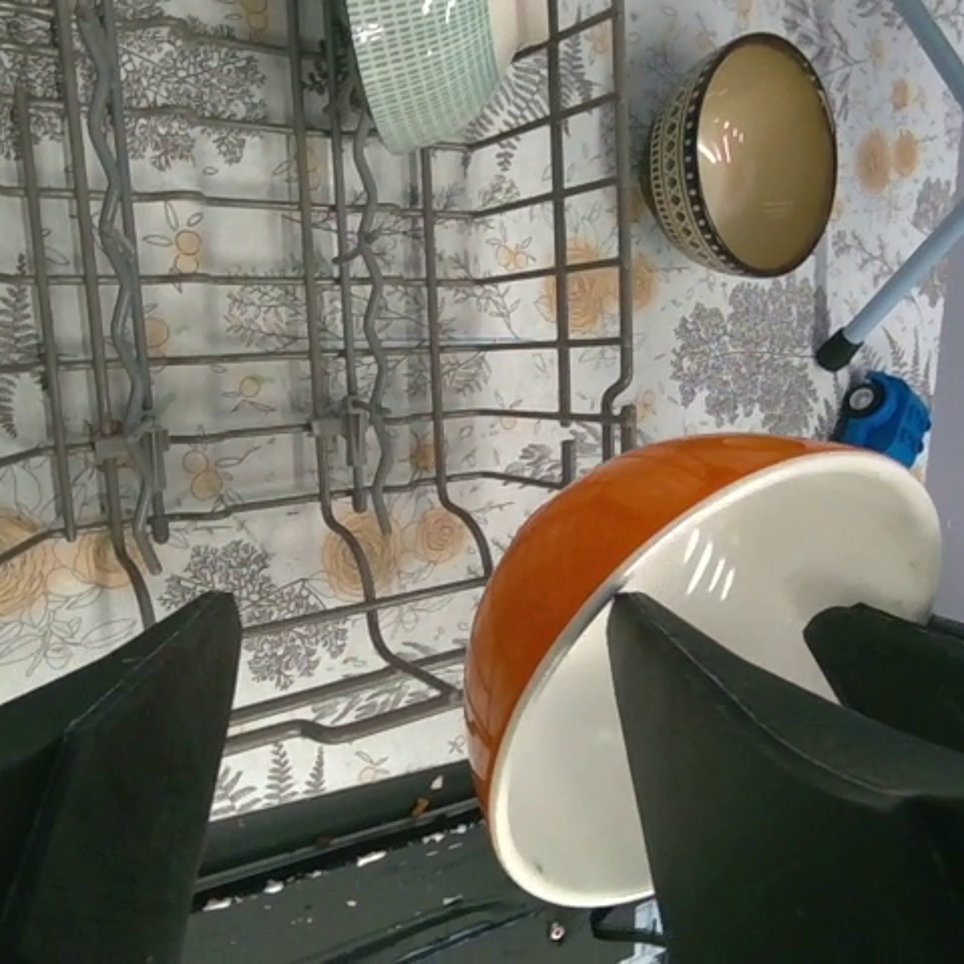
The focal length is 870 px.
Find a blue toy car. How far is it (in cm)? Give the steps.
Location: (882, 416)
Edge pixels: (845, 400), (926, 430)
Size in pixels = sqrt((926 - 845)^2 + (430 - 400)^2) = 86 px
Physical size ≈ 5.4 cm
Distance from the camera = focal length * physical size / size in pixels = 870 * 5.4 / 86 = 54.6 cm
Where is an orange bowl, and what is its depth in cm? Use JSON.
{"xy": [764, 531], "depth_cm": 20.5}
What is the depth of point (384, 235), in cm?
36.7
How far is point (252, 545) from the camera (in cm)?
35.1
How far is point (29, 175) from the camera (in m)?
0.287
